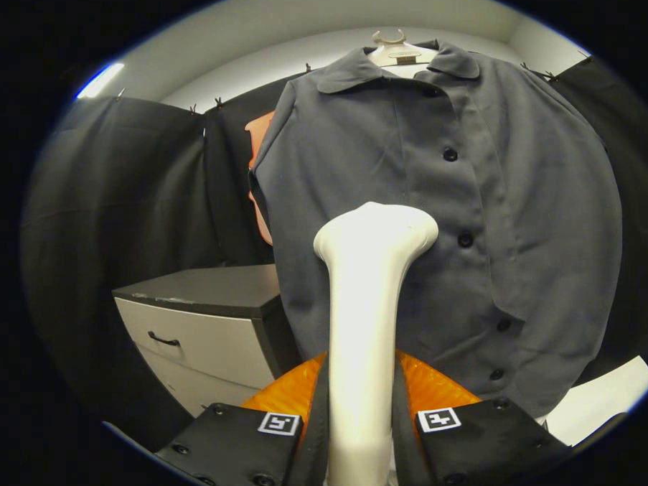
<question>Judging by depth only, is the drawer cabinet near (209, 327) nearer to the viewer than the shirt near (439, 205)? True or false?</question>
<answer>False.</answer>
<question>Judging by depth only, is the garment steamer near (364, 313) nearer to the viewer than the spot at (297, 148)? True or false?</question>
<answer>True.</answer>
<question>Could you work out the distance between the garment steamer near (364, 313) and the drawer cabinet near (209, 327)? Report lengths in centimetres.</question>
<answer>28.0</answer>
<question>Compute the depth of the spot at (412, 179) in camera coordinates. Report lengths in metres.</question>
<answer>0.216</answer>
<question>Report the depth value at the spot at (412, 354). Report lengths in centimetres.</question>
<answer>20.7</answer>
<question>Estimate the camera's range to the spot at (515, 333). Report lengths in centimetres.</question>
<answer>16.7</answer>
